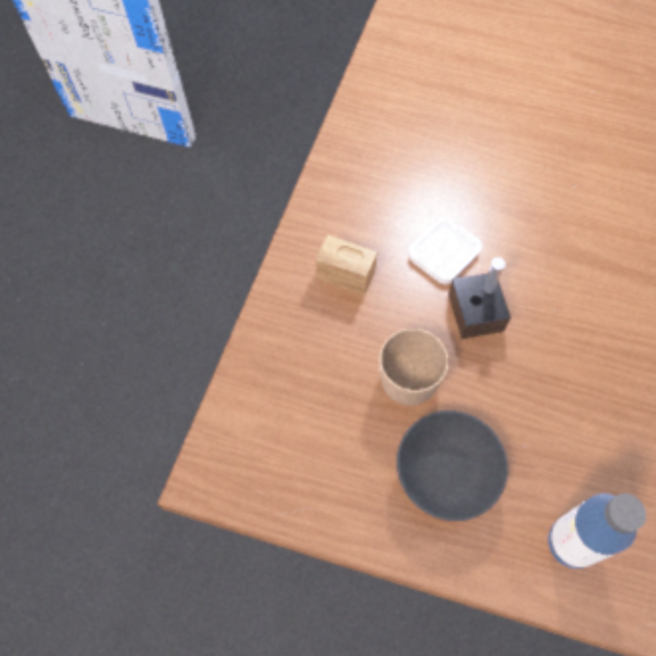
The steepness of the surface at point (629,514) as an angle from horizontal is 0°.
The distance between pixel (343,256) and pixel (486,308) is 173 millimeters.
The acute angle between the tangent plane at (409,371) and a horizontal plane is 0°.
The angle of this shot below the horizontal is 64°.
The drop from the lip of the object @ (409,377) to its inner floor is 51 millimeters.
